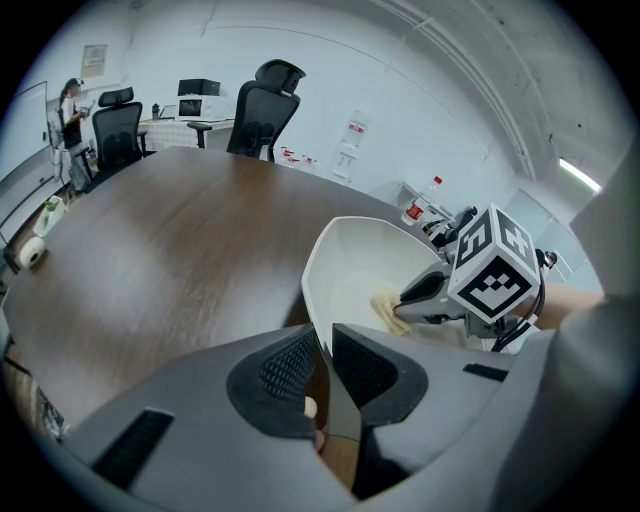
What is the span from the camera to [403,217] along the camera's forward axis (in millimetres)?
606

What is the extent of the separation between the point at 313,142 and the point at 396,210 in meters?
1.898

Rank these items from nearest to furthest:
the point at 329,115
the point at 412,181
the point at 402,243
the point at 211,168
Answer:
the point at 402,243 < the point at 211,168 < the point at 329,115 < the point at 412,181

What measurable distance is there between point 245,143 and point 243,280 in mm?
1033

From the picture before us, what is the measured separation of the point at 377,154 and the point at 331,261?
250.3 cm

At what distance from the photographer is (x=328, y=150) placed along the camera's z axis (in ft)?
6.437

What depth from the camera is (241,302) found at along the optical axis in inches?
6.93

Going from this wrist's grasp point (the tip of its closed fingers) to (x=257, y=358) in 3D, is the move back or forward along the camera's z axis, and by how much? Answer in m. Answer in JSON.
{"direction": "back", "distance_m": 0.050}

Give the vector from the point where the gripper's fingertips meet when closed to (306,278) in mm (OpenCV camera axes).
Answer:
(-21, -32, 18)

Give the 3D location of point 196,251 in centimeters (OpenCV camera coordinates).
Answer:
(-19.1, -0.3, 19.4)

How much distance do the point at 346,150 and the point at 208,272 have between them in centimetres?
239.0

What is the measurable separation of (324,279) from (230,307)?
12.5 centimetres

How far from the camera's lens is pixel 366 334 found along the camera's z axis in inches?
3.45

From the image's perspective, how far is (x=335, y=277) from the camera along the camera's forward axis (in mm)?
222

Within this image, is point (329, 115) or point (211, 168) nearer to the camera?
point (211, 168)

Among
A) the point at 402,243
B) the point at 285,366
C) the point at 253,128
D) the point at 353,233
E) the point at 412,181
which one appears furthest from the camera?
the point at 412,181

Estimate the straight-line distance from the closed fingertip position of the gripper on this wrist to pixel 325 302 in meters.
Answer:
0.081

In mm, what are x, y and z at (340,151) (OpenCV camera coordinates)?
(279, -1481, 1953)

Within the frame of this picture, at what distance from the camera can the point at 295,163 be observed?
175.0 centimetres

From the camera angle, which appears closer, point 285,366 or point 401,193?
point 285,366

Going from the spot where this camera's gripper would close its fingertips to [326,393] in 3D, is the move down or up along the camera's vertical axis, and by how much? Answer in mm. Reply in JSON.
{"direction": "down", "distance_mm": 106}

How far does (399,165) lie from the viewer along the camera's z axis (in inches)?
83.27

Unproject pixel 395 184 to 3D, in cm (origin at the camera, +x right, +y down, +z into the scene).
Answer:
(127.3, -118.2, 232.2)

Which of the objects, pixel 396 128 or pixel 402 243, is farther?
pixel 396 128

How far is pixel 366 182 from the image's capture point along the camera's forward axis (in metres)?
2.287

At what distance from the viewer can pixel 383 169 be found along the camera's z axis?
2.155m
